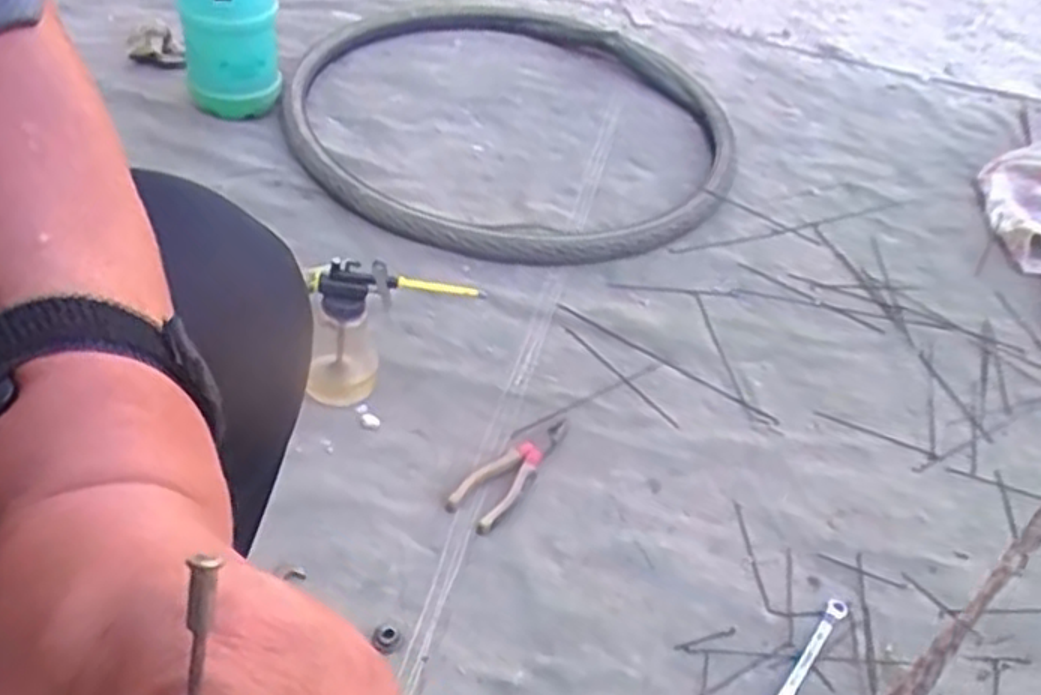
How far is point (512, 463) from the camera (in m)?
0.88
